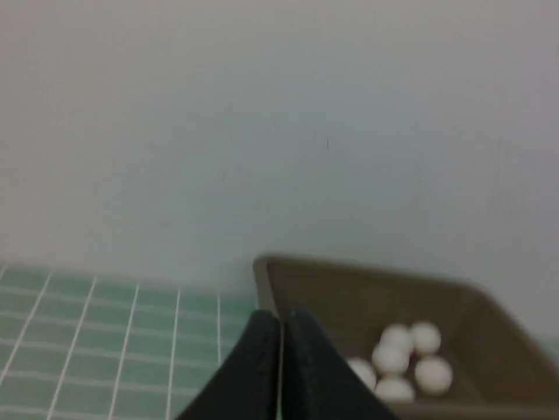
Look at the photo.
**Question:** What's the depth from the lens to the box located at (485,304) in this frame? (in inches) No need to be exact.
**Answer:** The depth is 19 inches.

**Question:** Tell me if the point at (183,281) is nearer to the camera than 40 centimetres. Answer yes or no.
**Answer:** no

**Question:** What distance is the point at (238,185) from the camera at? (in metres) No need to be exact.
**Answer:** The depth is 0.49 metres.

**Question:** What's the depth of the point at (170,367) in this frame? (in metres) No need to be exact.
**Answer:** 0.45 metres, roughly.

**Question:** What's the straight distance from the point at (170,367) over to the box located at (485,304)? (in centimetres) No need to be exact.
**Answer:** It's about 29 centimetres.

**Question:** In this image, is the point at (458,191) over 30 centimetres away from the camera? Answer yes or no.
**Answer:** yes

